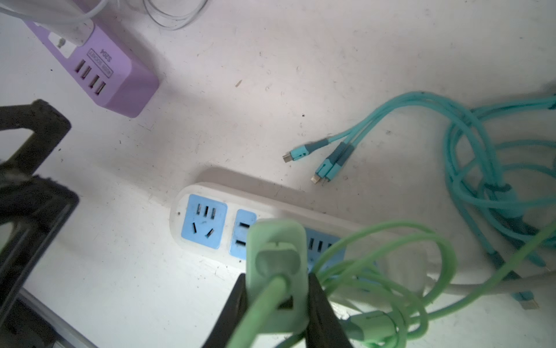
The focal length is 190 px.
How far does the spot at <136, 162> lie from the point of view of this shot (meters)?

0.199 m

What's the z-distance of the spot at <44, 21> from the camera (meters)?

0.150 m

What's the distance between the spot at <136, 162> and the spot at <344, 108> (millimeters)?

207 mm

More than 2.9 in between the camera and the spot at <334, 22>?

yes

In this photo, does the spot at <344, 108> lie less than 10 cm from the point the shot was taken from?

no

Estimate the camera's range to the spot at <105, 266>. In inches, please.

7.9 in

